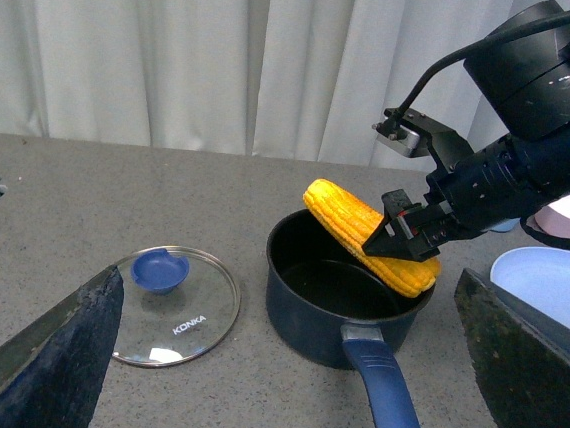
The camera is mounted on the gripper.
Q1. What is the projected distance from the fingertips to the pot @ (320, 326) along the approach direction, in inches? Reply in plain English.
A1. Around 7.0 inches forward.

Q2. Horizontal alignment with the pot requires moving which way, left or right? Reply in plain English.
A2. The pot? right.

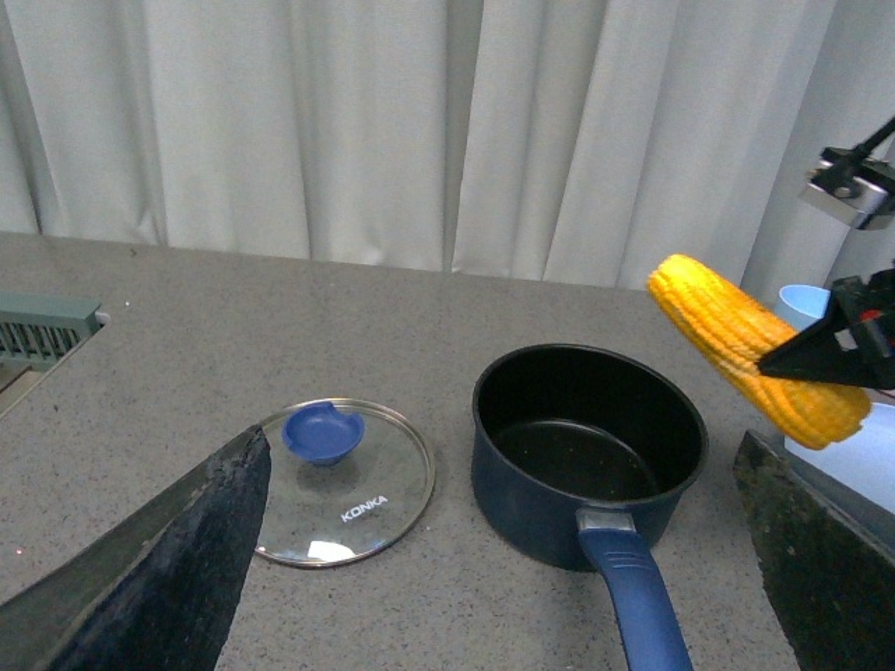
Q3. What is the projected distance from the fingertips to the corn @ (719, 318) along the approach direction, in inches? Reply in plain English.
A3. Around 8.9 inches forward.

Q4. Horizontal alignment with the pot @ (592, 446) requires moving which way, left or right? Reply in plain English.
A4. The pot? right.

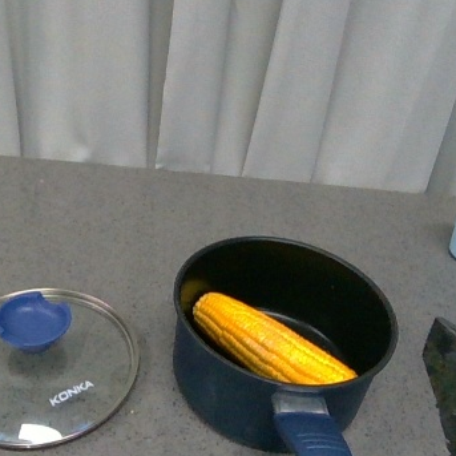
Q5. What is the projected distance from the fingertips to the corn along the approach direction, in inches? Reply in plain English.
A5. Around 8.5 inches forward.

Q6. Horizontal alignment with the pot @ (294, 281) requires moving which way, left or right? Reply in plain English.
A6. The pot? right.

